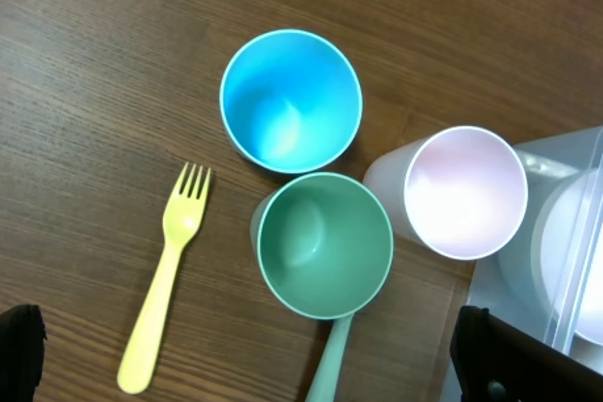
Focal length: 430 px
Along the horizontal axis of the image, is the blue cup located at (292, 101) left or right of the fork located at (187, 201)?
Right
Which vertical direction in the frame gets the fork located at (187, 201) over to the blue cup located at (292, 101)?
Up
